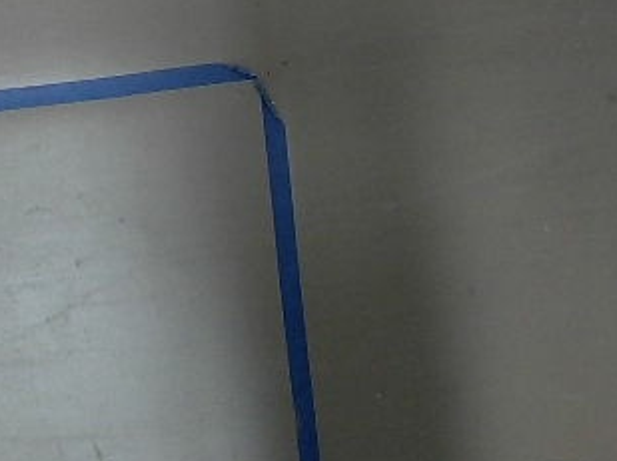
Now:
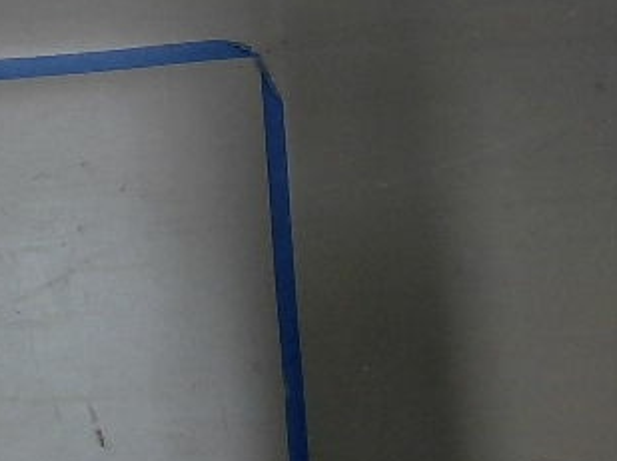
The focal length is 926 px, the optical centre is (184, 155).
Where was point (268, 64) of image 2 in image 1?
[268, 87]
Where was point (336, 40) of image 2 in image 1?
[338, 59]
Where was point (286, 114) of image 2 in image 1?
[288, 138]
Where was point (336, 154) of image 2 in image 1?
[341, 177]
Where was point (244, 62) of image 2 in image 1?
[243, 86]
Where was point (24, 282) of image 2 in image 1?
[22, 320]
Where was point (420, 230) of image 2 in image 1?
[430, 252]
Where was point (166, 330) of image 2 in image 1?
[171, 364]
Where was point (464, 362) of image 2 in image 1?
[479, 385]
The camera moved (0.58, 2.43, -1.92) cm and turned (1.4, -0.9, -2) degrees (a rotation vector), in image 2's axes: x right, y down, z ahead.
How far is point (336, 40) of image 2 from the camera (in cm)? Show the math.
Same point in image 1: (338, 59)
Lens distortion: small
Without the rotation = (338, 59) rotated by (-1.4, 0.9, 2) degrees = (356, 87)
Disparity in y = 87 − 40 = 47 px
Pixels from centre = 87 − 155 = -68 px
Depth = (focal length × move down − pixels from centre × move ahead) ÷ disparity = (926 × 2.43 − (-68) × (-1.92)) ÷ 47 = (2250.18 − 130.56) ÷ 47 = 2119.62 ÷ 47 = 45.1 cm
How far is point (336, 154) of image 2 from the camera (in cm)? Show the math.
Same point in image 1: (341, 177)
Lens distortion: small
Without the rotation = (341, 177) rotated by (-1.4, 0.9, 2) degrees = (355, 205)
Disparity in y = 205 − 154 = 51 px
Pixels from centre = 205 − 155 = 50 px
Depth = (focal length × move down − pixels from centre × move ahead) ÷ disparity = (926 × 2.43 − 50 × (-1.92)) ÷ 51 = (2250.18 − (-96)) ÷ 51 = 2346.18 ÷ 51 = 46.0 cm
